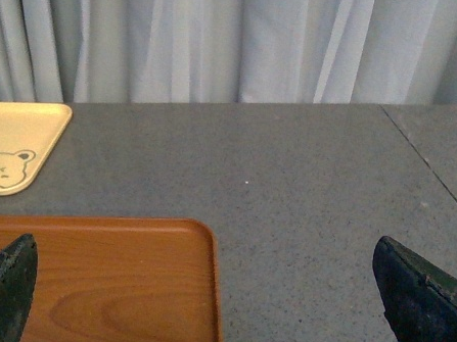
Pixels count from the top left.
(1) Which way is the wooden tray at (123, 322) from the gripper, left or right?
Solution: Left
(2) How far should the fingers shift up or down, in the wrist frame, to be in line with the wooden tray at (123, 322)? Roughly is fine.
Solution: 23cm down
(3) Forward gap along the approach axis between gripper tips and the wooden tray at (123, 322)? Roughly is fine.
Solution: 15cm
